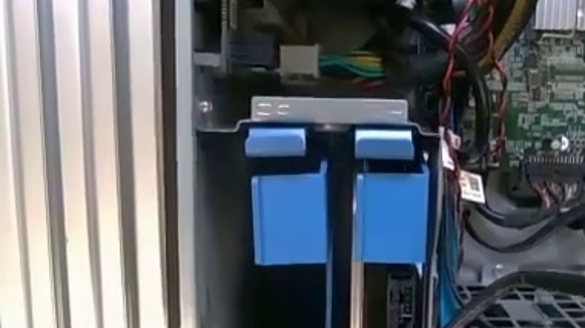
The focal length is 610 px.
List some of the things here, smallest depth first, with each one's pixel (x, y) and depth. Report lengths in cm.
black cable: [429, 31], 22.6 cm
black cable: [518, 218], 31.0 cm

